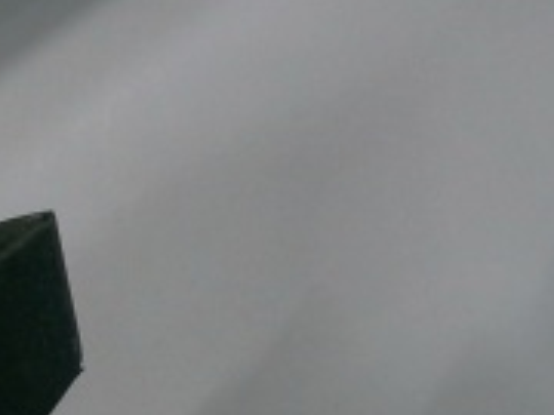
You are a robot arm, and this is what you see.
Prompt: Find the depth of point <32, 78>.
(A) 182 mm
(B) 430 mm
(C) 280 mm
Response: (A)

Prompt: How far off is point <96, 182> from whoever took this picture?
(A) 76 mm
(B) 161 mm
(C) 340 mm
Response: (B)

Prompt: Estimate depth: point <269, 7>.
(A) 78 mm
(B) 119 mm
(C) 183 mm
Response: (C)

